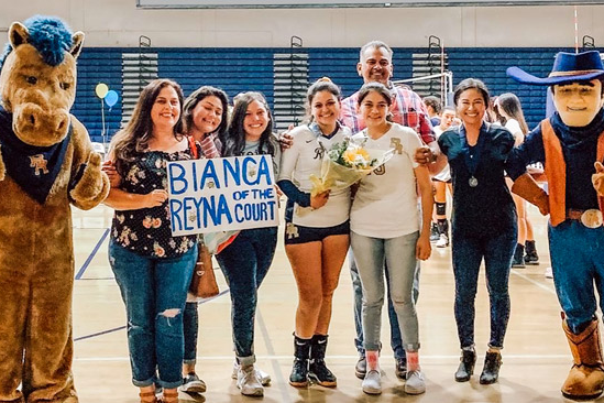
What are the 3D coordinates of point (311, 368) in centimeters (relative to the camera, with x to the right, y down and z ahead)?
(5, 85, 357)

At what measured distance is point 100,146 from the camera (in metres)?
11.4

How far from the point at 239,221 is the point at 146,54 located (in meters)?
12.5

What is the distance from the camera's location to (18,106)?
2520mm

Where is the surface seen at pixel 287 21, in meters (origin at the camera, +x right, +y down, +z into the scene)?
(-0.31, -3.85, 14.91)

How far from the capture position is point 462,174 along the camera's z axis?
3470 millimetres

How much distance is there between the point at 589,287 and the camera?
10.8 feet

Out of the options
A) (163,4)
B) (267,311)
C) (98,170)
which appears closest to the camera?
(98,170)

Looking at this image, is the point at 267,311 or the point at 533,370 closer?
the point at 533,370

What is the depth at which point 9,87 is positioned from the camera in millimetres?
2577

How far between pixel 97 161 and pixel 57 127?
24cm

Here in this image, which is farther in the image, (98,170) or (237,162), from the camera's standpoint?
(237,162)

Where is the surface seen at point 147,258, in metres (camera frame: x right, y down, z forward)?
(-0.65, 0.24, 2.93)

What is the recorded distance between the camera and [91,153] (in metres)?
2.75

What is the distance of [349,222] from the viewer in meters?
3.40

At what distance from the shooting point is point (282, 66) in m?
15.2

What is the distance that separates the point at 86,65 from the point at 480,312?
12082 millimetres

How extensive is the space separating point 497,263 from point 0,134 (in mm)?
2324

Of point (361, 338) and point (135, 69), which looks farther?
point (135, 69)

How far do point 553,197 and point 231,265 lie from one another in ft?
5.15

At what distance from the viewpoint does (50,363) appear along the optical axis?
8.92 feet

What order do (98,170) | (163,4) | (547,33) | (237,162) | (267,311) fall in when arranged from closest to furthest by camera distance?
(98,170) → (237,162) → (267,311) → (163,4) → (547,33)

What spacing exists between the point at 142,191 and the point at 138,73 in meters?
12.6
